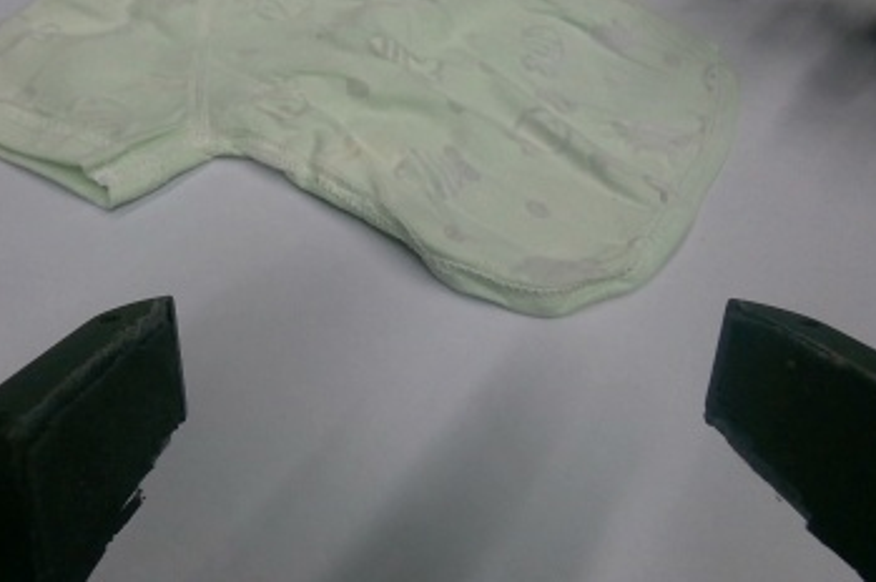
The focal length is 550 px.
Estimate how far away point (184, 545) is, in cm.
12.0
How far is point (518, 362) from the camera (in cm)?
15.7
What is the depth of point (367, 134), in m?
0.195
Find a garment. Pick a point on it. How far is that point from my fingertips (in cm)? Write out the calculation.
Where the fingertips would meet: at (443, 317), depth: about 11.4 cm
Garment: at (498, 111), depth: about 21.2 cm
Forward = object depth - fingertip depth = 21.2 - 11.4 = 9.8 cm
Right of the fingertips: about 3.0 cm
Down from the fingertips: about -7.4 cm
Total distance = sqrt(forward^2 + right^2 + down^2) = sqrt(9.8^2 + 3.0^2 + (-7.4)^2) = 12.6 cm
